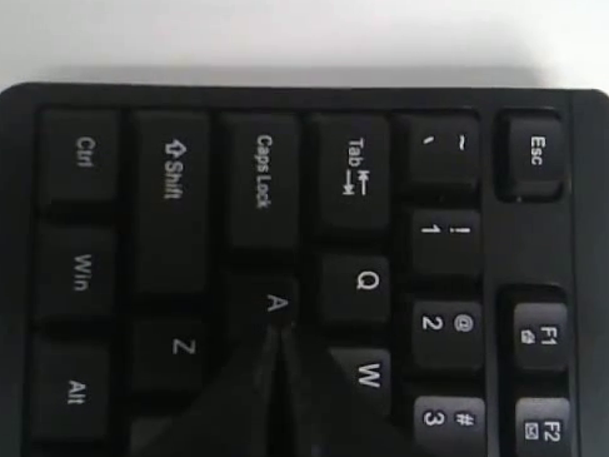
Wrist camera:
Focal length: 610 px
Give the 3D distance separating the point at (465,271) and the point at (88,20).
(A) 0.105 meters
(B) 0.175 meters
A
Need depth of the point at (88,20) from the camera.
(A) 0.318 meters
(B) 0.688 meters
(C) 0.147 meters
C
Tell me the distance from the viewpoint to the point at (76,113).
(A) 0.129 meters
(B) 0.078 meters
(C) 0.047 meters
A
